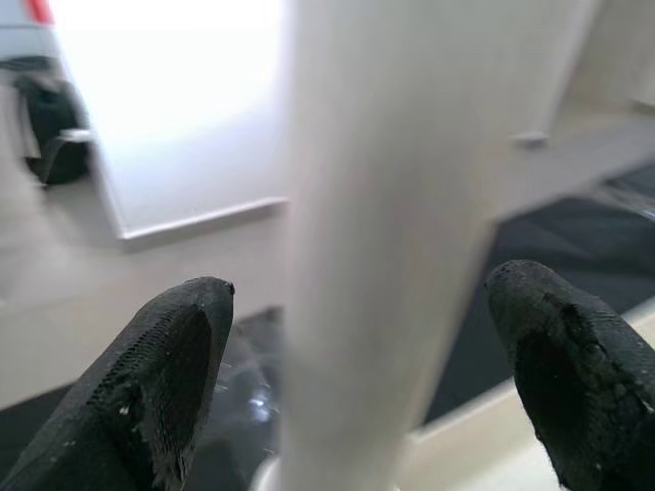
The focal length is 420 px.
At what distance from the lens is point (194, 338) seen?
78 mm

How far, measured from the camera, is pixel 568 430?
68mm

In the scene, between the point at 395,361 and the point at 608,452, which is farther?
the point at 395,361

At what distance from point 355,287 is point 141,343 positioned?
37mm

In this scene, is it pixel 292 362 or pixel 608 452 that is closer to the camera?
pixel 608 452

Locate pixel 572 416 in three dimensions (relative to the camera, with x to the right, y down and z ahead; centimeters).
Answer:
(3.9, 2.9, 6.7)

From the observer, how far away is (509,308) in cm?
8.7

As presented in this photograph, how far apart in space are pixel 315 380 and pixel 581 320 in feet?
0.18

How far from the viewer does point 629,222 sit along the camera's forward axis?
422 millimetres

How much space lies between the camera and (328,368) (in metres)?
0.09

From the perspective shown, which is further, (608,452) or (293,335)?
(293,335)

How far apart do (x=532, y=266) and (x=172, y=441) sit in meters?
0.08

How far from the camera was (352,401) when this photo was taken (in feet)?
0.30

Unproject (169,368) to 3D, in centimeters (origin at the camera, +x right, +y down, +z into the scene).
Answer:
(-2.7, 2.2, 6.9)

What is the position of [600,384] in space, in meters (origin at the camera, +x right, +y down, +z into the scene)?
(0.040, 0.021, 0.061)

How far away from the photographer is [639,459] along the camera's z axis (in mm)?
61

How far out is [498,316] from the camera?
0.303 ft

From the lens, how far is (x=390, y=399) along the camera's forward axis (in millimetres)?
92

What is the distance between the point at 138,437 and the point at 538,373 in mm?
69

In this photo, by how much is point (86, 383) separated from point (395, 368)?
5.7 cm
